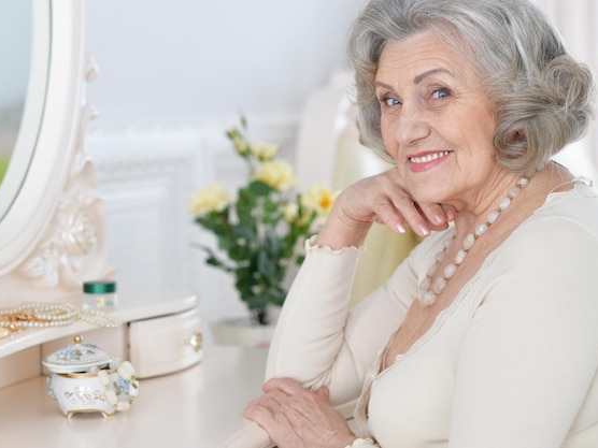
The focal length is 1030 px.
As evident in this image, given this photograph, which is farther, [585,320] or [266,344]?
[266,344]

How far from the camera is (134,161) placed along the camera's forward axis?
2.55 m

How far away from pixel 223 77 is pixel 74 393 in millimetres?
1660

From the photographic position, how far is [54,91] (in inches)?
65.6

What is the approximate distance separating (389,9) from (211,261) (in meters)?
1.25

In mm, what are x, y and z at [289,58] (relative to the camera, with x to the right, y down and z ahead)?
(-31, -554, 3435)

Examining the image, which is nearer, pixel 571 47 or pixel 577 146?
pixel 571 47

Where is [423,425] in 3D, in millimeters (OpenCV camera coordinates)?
(159, 259, 1315)

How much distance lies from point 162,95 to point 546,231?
1609mm

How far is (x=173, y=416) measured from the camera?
1.49 m

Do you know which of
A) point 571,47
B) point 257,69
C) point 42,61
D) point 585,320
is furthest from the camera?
point 257,69

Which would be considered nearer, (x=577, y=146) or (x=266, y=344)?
(x=266, y=344)

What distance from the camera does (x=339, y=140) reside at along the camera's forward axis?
3.09 meters

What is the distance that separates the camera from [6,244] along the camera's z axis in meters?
1.56

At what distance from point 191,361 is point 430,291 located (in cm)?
47

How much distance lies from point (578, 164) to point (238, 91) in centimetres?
121

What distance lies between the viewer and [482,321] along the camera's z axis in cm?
120

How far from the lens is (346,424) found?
147cm

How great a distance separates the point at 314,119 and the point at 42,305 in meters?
1.66

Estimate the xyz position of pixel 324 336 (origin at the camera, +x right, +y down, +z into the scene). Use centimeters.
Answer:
(4, 18, 164)

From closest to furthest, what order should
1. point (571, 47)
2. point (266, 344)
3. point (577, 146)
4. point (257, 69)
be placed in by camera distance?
point (571, 47)
point (266, 344)
point (257, 69)
point (577, 146)

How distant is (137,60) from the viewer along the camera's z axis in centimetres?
252

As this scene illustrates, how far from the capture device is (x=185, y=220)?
9.46 feet
